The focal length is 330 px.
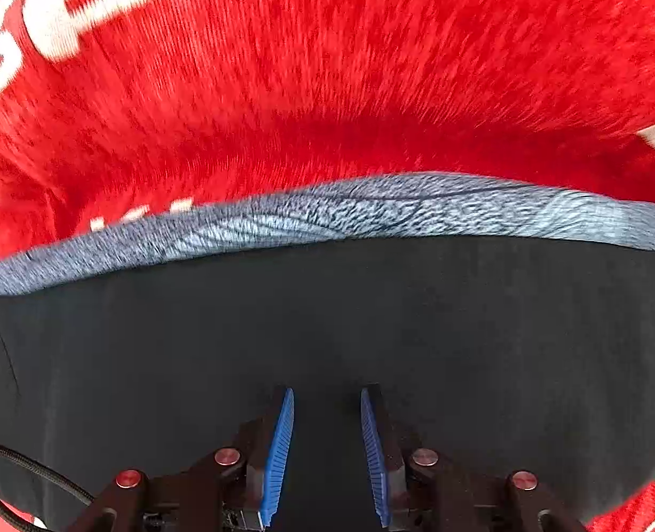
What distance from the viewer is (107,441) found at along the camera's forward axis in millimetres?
116

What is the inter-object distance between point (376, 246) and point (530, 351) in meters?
0.091

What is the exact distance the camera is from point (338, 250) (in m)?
0.152

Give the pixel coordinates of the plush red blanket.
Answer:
[302, 84]

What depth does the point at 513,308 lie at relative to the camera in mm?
139

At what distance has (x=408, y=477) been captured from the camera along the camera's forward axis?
65 millimetres

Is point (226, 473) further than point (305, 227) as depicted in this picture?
No

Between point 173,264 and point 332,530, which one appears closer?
point 332,530

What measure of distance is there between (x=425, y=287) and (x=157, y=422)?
133mm

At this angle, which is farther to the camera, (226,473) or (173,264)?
(173,264)

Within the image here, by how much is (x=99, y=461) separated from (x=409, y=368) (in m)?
0.154

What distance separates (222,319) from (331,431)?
0.069 metres

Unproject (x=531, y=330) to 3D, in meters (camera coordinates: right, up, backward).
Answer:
(0.100, -0.029, -0.139)

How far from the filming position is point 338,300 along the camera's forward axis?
0.466 feet

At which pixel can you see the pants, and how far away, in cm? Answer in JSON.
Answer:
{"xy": [324, 330], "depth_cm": 13.6}

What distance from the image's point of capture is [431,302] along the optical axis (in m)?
0.138

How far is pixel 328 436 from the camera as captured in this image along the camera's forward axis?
0.115 m

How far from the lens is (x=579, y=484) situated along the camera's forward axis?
0.314 feet

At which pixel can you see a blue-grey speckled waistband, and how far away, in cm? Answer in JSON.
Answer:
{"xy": [378, 211], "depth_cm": 14.5}

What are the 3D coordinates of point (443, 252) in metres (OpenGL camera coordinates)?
(0.054, 0.007, -0.149)
